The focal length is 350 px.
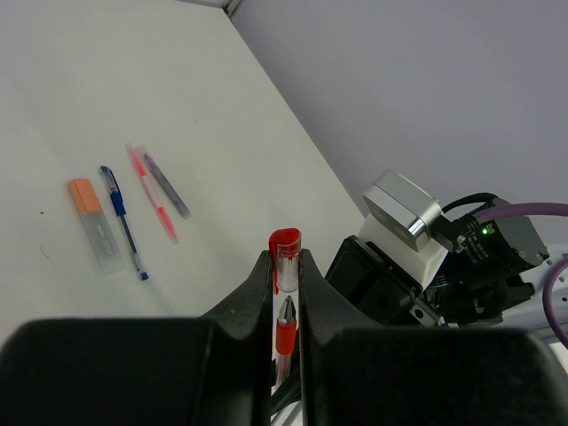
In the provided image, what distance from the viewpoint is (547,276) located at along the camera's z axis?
333 millimetres

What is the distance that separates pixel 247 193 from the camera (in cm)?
58.2

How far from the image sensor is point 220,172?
1.846 feet

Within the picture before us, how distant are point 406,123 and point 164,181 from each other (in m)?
0.522

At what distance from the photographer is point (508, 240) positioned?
9.48 inches

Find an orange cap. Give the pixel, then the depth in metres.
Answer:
[84,196], 0.386 metres

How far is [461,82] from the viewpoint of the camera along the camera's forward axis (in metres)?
0.663

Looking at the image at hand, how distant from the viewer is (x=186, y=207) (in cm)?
49.0

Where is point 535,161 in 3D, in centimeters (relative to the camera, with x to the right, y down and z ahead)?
(46.2, -9.9, 64.4)

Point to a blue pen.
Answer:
(118, 204)

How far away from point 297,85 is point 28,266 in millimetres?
687

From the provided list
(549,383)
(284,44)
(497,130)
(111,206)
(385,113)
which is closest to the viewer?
(549,383)

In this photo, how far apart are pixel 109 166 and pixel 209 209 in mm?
144

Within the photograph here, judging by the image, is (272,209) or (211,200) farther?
(272,209)

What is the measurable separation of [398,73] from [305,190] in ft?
1.028

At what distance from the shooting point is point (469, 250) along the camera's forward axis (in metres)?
0.259

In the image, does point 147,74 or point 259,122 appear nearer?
point 147,74

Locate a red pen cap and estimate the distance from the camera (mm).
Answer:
[286, 253], 135 mm

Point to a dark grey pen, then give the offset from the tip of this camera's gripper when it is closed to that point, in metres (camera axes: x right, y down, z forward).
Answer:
(167, 185), offset (-0.165, -0.058, 0.327)

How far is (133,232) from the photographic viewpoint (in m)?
0.421

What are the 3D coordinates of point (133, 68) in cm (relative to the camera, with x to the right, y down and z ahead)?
(-24.4, -23.0, 54.2)
